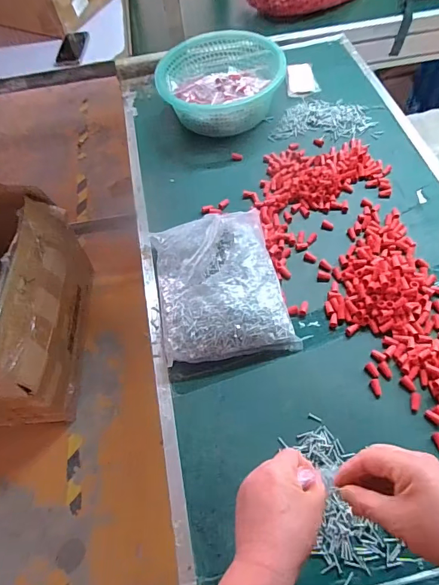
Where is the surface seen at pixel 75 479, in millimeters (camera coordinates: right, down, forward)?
(-438, 569, 1232)

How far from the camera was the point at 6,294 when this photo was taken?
1.066m

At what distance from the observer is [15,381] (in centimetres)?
105.4

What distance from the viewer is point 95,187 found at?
196.7 centimetres

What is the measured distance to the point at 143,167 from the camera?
0.871 meters

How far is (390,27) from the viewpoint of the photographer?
109.1cm

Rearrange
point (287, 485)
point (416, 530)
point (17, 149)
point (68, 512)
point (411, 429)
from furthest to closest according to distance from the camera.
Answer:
point (17, 149) > point (68, 512) > point (411, 429) > point (287, 485) > point (416, 530)

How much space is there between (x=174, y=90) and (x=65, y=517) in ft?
3.981

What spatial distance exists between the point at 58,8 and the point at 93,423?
1257 mm

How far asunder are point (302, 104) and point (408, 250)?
44.1 centimetres

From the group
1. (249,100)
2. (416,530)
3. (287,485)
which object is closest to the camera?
(416,530)

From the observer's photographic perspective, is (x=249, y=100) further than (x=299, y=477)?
Yes

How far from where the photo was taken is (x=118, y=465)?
48.64 inches

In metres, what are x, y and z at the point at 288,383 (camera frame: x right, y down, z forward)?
(0.103, 0.136, 0.603)

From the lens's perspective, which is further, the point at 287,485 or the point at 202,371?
the point at 202,371

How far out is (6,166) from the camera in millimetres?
2034

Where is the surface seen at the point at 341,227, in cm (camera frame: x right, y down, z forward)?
(22.4, -12.0, 74.2)

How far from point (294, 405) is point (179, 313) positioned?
0.222 m

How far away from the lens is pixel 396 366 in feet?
1.960

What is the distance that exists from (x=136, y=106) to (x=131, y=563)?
1.225m

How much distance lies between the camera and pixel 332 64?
3.245ft

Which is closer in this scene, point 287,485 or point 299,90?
point 287,485

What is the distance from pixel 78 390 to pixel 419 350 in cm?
112.0
